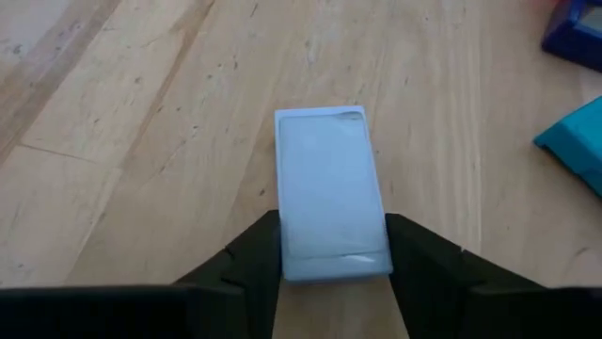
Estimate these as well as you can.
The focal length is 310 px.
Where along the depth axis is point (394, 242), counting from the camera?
The distance from the camera to point (394, 242) comes out to 9.3 cm.

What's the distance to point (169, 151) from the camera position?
The camera is separated from point (169, 151) by 11.2 cm.

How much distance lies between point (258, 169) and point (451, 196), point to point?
distance from point (258, 169) to point (451, 196) is roughly 7.2 cm

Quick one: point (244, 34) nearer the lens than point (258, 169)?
No.

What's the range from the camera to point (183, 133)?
Point (183, 133) lies at roughly 11.5 cm from the camera.

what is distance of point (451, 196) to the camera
The distance from the camera to point (451, 196) comes out to 11.4 cm.

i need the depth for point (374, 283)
The scene depth at point (374, 283) is 10.2 cm.

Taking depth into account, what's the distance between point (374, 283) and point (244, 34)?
Straight-line distance, point (374, 283) to point (244, 34): 11.5 cm.

